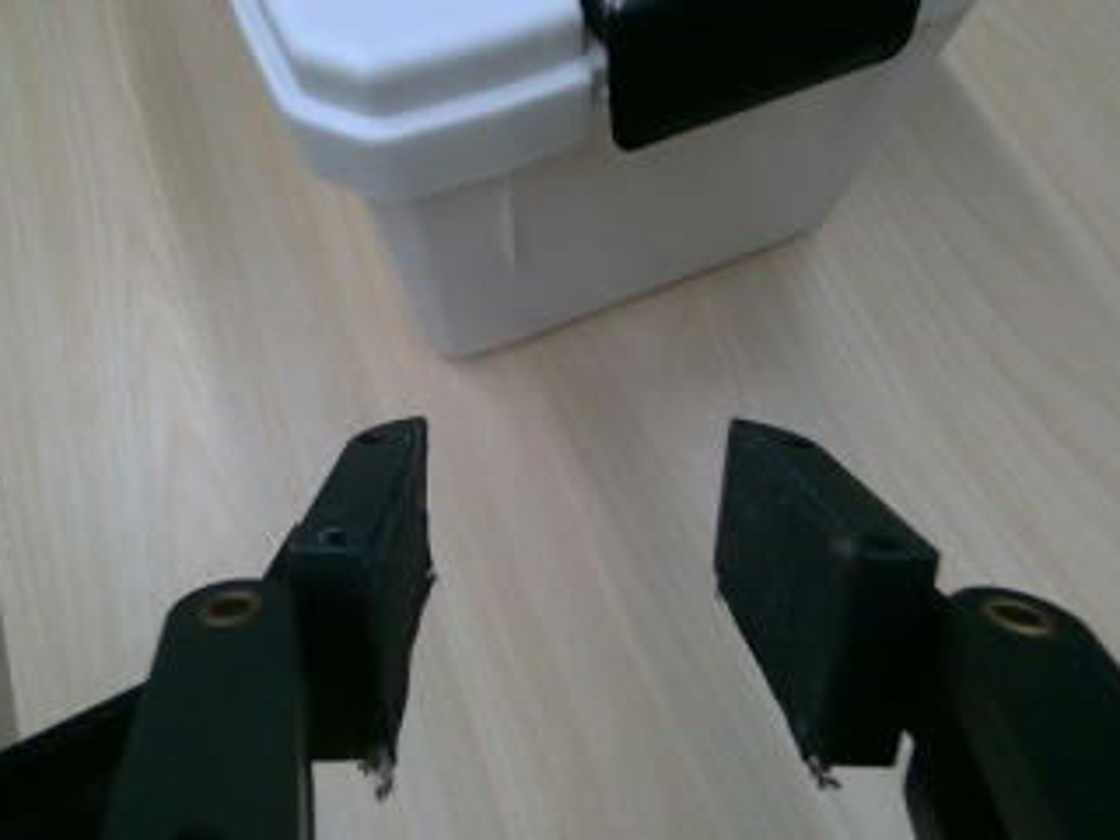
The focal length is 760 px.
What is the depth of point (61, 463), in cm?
26.4
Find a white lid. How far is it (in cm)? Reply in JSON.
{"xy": [432, 89], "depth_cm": 13.5}
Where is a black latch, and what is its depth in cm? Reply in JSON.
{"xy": [708, 57], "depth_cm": 14.1}
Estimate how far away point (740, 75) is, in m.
0.146
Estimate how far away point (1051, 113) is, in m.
0.293
